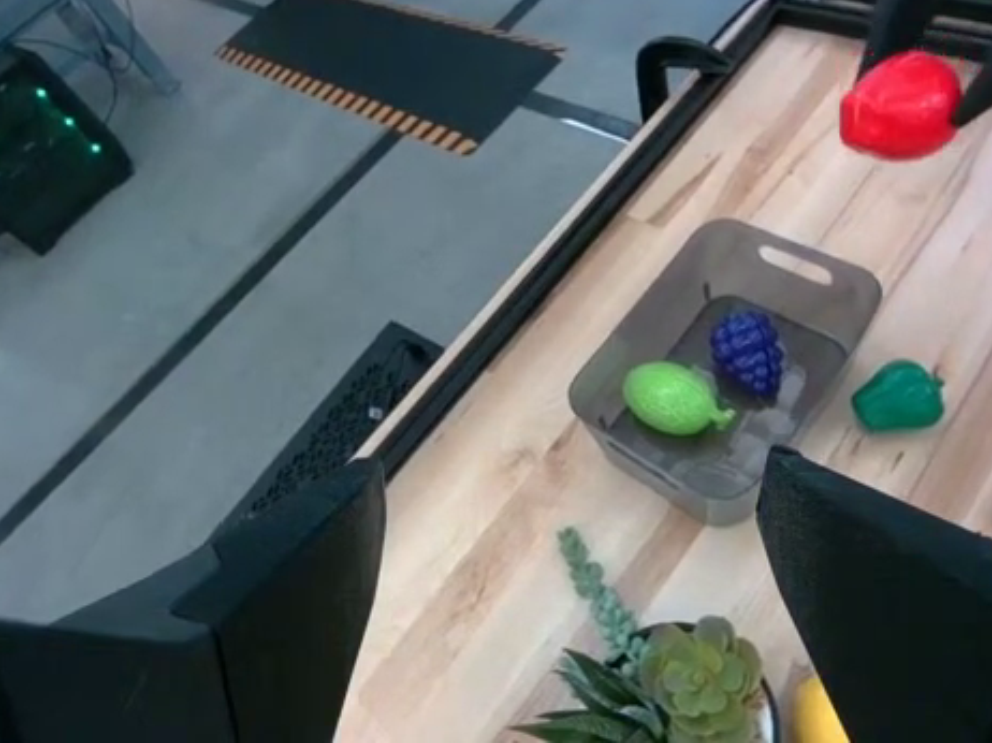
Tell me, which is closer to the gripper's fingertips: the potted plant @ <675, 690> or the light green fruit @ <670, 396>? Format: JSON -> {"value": "potted plant"}
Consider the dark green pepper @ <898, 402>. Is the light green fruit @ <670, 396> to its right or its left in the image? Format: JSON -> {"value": "left"}
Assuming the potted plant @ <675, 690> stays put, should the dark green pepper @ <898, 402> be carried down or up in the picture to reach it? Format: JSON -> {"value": "down"}
